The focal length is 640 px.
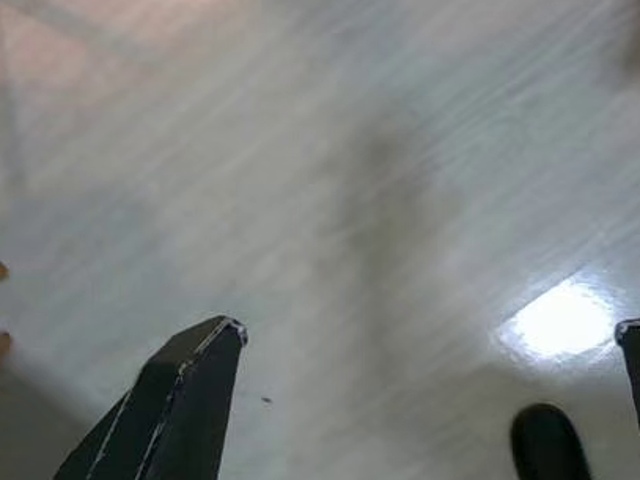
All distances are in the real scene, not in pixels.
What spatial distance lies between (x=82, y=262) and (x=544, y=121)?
0.583 meters

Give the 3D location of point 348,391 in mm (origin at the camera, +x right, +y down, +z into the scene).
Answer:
(32, 168, 706)

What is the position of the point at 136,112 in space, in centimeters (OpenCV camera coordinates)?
(-22.1, -15.4, 80.7)

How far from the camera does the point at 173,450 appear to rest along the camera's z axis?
8.1cm

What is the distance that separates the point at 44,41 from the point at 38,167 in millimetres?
160

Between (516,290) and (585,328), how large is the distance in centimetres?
8.0

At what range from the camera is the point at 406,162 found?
69.3cm

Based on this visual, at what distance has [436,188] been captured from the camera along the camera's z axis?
0.683 m

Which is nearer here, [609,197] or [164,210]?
[609,197]

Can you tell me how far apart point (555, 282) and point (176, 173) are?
0.455 meters

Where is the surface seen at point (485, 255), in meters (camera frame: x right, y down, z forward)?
(0.175, 0.017, 0.665)

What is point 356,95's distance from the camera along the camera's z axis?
2.336ft

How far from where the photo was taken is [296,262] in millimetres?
730

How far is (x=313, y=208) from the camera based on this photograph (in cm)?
72.6

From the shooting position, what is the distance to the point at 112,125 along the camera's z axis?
820 millimetres

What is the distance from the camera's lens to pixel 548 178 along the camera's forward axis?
0.646 meters

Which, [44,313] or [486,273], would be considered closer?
[486,273]

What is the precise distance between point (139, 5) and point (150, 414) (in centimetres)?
81.3

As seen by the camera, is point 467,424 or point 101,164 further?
point 101,164

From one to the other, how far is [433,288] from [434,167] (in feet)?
0.429

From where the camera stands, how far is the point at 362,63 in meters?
0.710
